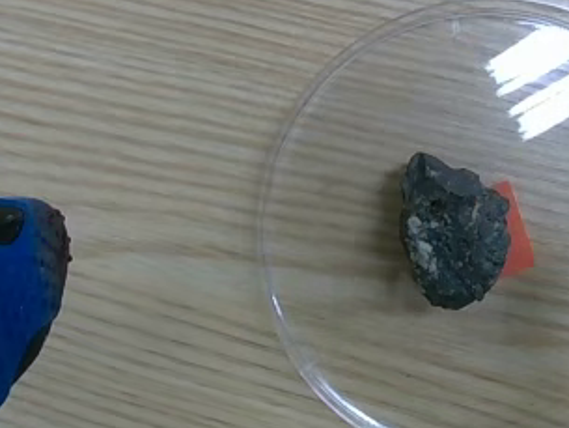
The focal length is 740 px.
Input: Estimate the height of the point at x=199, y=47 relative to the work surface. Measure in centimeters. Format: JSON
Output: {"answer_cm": 0}
